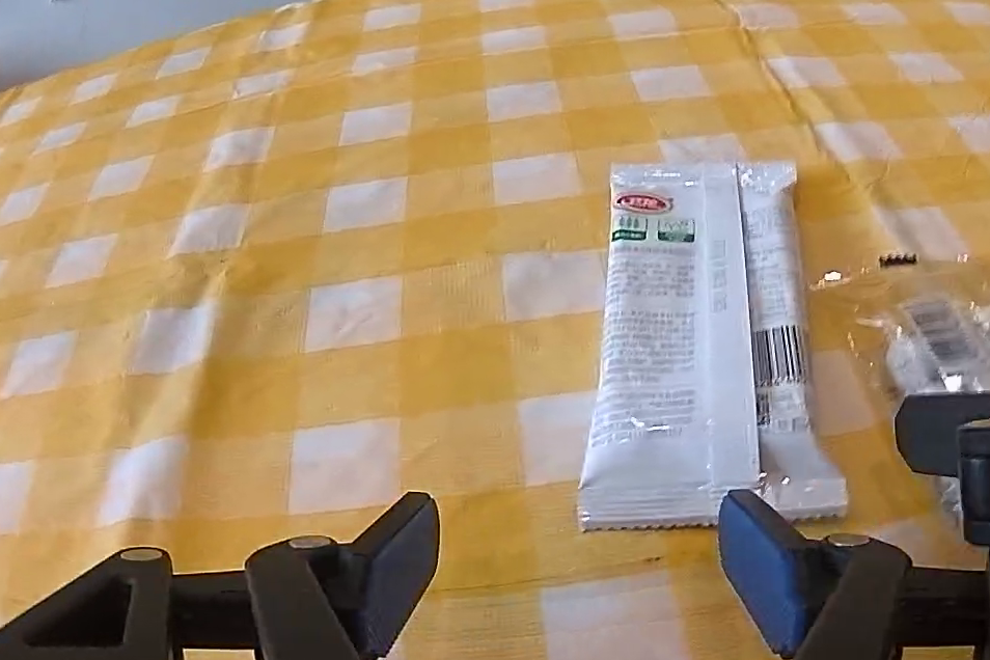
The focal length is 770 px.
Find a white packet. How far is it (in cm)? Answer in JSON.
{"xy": [675, 424], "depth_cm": 19.3}
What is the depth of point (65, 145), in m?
0.35
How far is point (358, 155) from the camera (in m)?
0.31
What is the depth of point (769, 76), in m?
0.33
